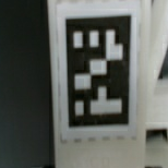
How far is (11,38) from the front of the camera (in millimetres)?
214

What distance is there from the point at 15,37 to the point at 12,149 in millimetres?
85

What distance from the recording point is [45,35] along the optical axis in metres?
0.215

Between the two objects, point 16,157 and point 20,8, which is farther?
point 16,157

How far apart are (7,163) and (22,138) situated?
29mm

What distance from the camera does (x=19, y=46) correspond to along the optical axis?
0.216 metres

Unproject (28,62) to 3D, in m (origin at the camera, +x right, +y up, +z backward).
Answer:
(-0.070, 0.015, -0.219)

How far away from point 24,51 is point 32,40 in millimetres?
12

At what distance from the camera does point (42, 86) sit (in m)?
0.224

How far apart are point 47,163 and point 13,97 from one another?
0.067 m

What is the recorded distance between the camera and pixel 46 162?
0.238m

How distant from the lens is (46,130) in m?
0.232

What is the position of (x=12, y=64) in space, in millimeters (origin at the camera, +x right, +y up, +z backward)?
(-90, 13, -218)

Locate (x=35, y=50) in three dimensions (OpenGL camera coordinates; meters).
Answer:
(-0.061, 0.024, -0.218)

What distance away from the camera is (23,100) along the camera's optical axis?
0.739 ft

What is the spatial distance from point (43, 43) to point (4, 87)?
0.194ft

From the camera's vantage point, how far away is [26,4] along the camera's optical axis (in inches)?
8.24

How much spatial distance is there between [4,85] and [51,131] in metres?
0.068

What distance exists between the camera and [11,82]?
8.70 inches

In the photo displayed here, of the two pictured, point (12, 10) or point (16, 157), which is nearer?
point (12, 10)
